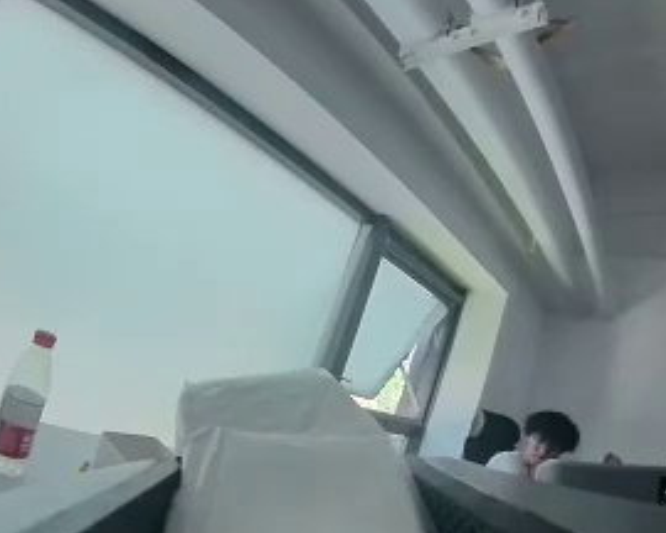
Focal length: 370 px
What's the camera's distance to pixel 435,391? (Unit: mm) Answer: That's 2069 mm.
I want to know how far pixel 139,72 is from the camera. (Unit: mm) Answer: It's about 992 mm away.
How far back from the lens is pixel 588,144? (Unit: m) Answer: Estimated at 2.521 m.
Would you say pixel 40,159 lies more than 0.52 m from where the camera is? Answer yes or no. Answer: yes
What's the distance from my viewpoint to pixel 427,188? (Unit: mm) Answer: The depth is 1440 mm.
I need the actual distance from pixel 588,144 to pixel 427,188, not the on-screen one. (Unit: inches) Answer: I'd say 78.8 in.
